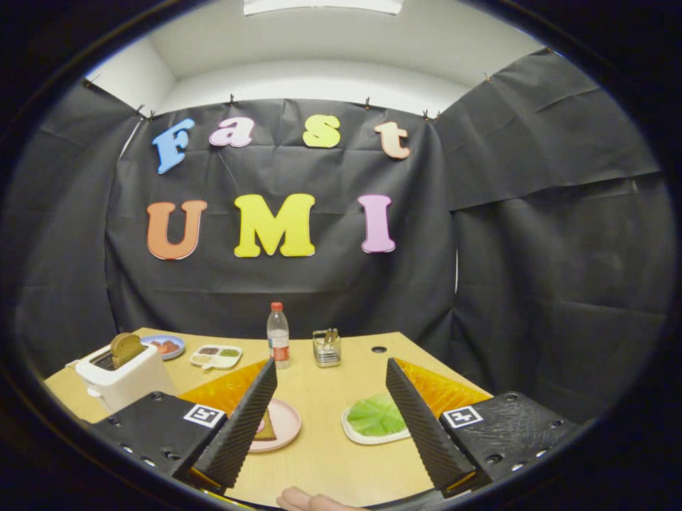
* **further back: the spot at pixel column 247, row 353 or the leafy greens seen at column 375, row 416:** spot at pixel column 247, row 353
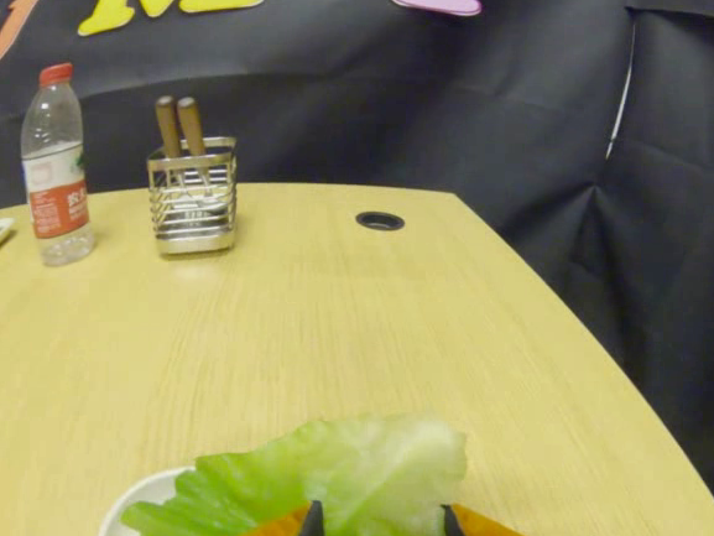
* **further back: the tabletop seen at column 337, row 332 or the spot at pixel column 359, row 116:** spot at pixel column 359, row 116
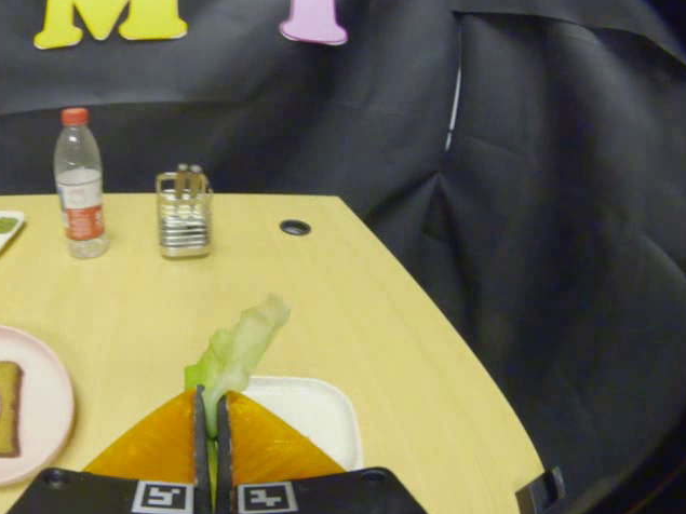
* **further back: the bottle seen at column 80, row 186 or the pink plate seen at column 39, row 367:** bottle
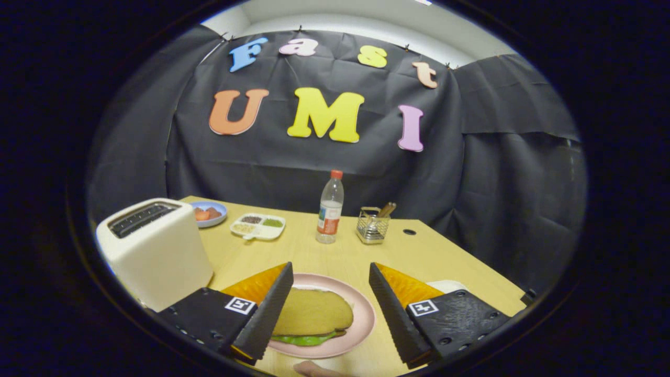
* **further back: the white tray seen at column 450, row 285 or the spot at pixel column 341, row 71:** spot at pixel column 341, row 71
